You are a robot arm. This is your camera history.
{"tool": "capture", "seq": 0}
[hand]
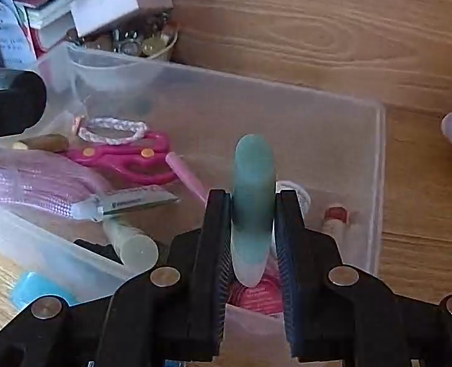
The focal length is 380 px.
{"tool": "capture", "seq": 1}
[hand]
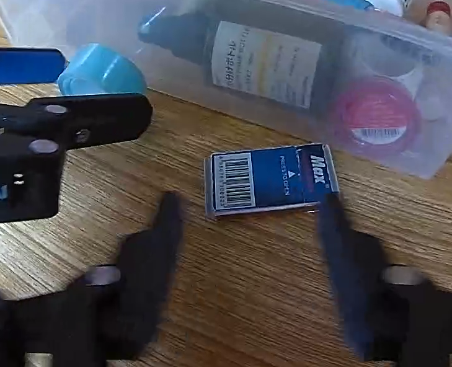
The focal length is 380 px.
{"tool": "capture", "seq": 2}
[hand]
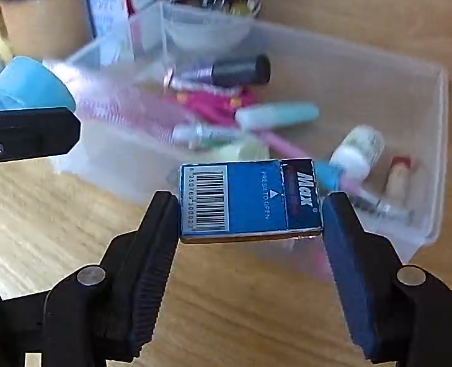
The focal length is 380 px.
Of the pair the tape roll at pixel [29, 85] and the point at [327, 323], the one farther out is the point at [327, 323].
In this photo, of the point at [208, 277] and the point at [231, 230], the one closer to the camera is the point at [231, 230].
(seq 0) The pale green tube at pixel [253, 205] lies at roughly 11.4 cm from the camera.
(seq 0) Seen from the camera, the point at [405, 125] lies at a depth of 32.9 cm.
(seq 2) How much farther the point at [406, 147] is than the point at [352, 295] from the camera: 20.0 cm.
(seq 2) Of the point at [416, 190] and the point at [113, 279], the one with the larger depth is the point at [416, 190].
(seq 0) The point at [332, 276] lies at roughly 8.1 cm from the camera.
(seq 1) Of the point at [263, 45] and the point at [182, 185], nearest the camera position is the point at [263, 45].
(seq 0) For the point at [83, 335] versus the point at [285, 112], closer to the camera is the point at [83, 335].
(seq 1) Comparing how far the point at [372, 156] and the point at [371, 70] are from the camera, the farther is the point at [372, 156].
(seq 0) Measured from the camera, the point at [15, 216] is 16.4 cm away.
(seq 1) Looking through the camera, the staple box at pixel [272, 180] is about 14.8 cm away.
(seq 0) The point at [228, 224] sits 10.5 cm from the camera.
